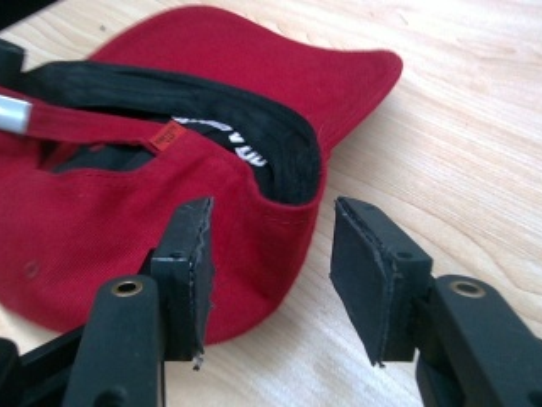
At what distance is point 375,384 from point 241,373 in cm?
5.1

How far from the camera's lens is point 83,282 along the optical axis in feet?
0.458

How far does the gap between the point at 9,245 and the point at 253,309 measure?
10.7cm

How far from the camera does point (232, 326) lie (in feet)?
0.454

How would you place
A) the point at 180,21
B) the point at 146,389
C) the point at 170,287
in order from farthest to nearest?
the point at 180,21
the point at 170,287
the point at 146,389

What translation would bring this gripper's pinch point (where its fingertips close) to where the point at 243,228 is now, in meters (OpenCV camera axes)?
(-0.011, 0.001, 0.035)

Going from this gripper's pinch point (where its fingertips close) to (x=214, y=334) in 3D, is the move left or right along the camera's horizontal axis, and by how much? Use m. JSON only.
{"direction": "left", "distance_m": 0.021}

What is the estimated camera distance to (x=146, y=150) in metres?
0.184

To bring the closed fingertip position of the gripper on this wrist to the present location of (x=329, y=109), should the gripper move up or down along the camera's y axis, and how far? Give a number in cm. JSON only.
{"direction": "up", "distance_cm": 6.0}

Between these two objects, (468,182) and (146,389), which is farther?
(468,182)

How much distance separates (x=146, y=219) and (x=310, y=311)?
0.273 ft

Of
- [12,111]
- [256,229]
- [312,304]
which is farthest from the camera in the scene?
[12,111]

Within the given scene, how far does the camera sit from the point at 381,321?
77 millimetres

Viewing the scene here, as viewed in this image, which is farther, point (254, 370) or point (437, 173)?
point (437, 173)

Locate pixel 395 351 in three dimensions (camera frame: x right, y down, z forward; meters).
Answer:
(0.026, 0.031, 0.079)

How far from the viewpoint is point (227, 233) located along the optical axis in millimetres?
154

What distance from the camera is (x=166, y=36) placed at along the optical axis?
9.65 inches

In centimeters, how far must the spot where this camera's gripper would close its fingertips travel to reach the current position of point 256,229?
2.3

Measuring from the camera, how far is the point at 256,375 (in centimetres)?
14.4

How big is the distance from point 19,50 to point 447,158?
24.4cm

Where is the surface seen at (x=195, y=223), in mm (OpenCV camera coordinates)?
(-18, 5, 85)

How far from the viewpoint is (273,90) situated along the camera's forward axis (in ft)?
0.719

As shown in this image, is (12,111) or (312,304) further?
(12,111)

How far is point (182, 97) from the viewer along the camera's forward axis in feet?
0.676

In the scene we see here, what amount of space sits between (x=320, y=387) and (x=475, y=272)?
3.27 inches

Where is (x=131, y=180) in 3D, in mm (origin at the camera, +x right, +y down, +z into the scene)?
(-66, -11, 167)

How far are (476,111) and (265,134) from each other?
127mm
